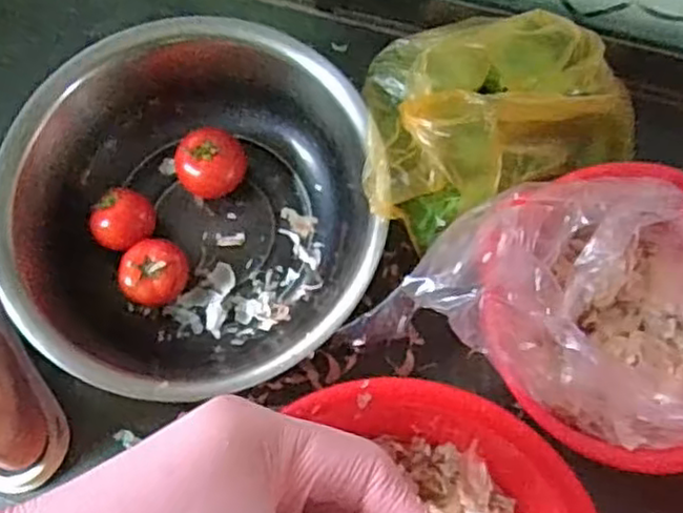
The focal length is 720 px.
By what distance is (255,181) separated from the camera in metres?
0.798

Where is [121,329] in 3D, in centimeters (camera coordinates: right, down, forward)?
(-22.1, 7.3, 72.2)

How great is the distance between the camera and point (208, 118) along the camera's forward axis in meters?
0.794

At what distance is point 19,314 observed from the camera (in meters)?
0.652

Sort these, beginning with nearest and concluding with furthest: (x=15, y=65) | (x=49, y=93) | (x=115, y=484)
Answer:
(x=115, y=484) → (x=49, y=93) → (x=15, y=65)

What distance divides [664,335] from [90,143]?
1.996 ft

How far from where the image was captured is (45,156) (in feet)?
2.385

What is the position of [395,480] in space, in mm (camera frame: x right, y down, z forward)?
(16, 66, 213)

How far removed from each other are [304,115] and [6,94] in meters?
0.357

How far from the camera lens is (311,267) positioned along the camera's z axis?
755mm

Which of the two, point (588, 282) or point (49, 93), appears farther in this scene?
point (49, 93)

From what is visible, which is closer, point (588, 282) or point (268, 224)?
point (588, 282)

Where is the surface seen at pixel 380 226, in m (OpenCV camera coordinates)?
(0.036, -0.028, 0.661)

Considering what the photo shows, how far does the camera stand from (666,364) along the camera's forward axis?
0.682 m

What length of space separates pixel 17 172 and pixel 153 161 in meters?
0.143

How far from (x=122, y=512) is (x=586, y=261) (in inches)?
21.24

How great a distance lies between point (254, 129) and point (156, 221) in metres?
0.148

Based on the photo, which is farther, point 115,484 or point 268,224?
point 268,224

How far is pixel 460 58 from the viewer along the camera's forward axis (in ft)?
2.277

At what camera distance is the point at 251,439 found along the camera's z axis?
20.4 centimetres

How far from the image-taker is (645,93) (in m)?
0.776

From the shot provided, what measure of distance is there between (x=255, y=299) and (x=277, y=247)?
61mm

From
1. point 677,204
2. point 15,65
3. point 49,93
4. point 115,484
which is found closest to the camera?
point 115,484
